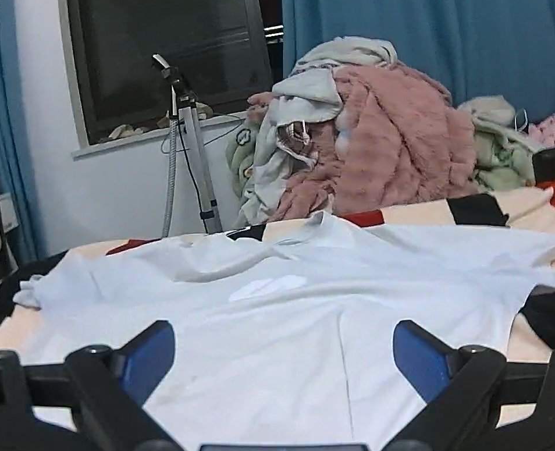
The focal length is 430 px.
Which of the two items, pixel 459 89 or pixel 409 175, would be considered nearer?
pixel 409 175

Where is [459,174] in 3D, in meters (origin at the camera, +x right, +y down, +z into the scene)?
(0.569, -0.161, 1.264)

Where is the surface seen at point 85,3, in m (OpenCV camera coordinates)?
(-0.963, -1.106, 1.801)

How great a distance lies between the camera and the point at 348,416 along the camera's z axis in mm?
313

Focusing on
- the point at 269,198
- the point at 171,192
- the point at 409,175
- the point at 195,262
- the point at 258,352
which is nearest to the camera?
the point at 258,352

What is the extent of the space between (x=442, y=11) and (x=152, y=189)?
1.56m

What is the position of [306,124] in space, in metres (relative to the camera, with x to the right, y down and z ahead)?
(0.094, -0.326, 1.364)

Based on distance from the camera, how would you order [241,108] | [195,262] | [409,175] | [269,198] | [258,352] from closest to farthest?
[258,352] < [195,262] < [409,175] < [269,198] < [241,108]

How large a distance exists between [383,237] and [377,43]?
3.414 feet

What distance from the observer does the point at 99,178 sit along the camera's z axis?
1949mm

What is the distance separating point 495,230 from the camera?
1.929 ft

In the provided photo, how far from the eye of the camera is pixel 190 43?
6.209ft

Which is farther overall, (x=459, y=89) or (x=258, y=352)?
(x=459, y=89)

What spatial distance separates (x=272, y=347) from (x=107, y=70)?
6.279ft

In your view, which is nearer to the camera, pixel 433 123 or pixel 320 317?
pixel 320 317

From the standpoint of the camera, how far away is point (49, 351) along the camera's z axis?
0.46 m

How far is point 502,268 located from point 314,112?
0.97 metres

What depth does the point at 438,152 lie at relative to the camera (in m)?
1.25

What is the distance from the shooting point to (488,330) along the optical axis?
40.4cm

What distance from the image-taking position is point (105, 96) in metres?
1.94

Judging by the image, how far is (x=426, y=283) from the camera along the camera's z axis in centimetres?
50.3

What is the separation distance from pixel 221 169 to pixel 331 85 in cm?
66.7

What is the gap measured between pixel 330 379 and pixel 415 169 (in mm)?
1008
